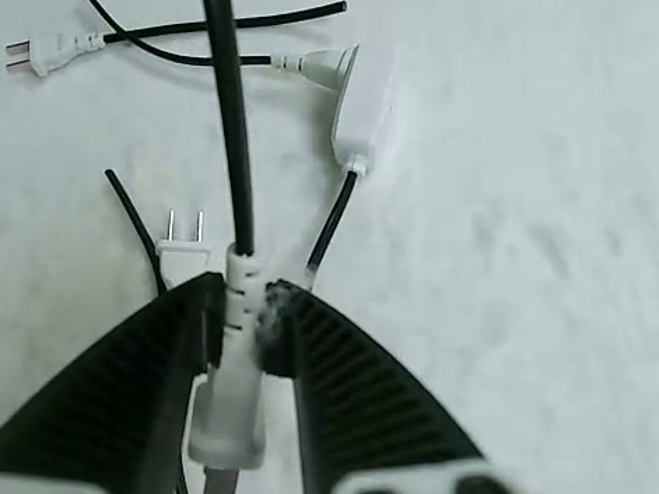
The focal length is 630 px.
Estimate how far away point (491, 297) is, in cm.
25.1
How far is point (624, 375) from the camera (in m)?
0.23
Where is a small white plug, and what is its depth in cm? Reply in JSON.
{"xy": [49, 52], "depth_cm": 33.2}
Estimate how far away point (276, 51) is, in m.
0.32
